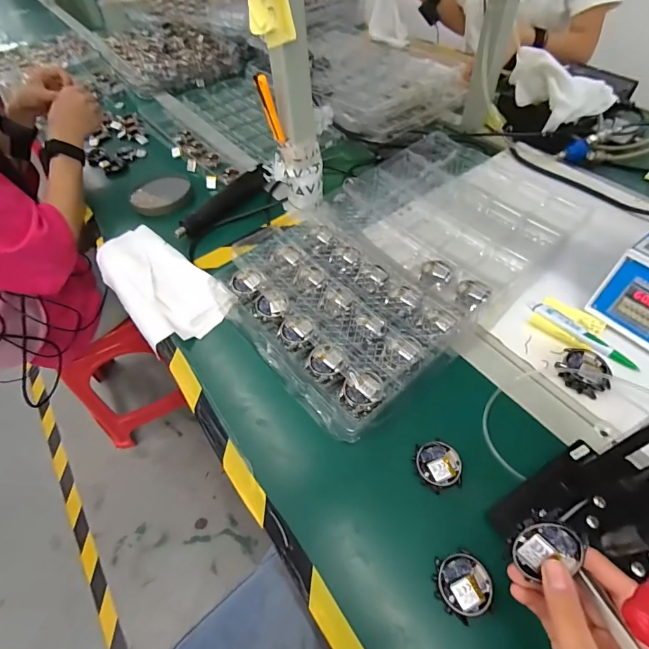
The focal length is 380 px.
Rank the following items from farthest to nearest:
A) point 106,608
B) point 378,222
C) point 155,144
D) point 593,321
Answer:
1. point 106,608
2. point 155,144
3. point 378,222
4. point 593,321

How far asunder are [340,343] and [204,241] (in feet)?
1.070

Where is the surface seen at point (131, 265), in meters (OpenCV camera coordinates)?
(-0.298, -0.091, 0.589)

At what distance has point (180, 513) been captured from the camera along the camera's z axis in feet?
3.604

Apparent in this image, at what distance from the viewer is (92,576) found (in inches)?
39.72

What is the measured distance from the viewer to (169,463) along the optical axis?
3.834 feet

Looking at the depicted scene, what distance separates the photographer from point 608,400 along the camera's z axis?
0.424 m

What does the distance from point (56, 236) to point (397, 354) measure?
60.2 centimetres

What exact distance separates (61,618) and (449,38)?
6.495ft

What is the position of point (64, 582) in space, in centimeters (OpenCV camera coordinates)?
(-69.9, 69.2, 102.4)

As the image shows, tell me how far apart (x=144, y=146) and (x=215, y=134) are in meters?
0.163

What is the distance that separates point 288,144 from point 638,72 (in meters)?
1.066

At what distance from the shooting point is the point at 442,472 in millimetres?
393

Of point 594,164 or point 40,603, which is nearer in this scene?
point 594,164

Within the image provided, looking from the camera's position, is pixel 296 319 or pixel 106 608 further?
pixel 106 608

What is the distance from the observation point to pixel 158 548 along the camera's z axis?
1.051 metres

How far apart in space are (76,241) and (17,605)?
99.7 cm

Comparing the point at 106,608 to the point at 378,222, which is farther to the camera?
the point at 106,608

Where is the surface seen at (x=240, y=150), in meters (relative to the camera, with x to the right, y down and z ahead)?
(-0.180, -0.373, 0.818)

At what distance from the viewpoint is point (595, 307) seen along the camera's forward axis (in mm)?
477

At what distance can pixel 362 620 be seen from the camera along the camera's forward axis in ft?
2.552

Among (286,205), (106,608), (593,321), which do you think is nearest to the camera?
(593,321)

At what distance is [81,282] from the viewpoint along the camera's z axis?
0.747 m
